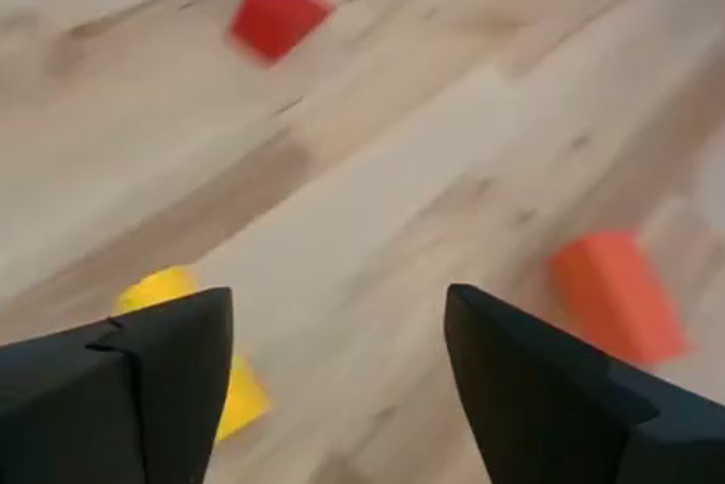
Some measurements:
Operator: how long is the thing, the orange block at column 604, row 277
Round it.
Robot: 6 cm
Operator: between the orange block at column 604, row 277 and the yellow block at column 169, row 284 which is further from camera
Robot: the orange block
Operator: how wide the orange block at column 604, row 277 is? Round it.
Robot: 4 cm
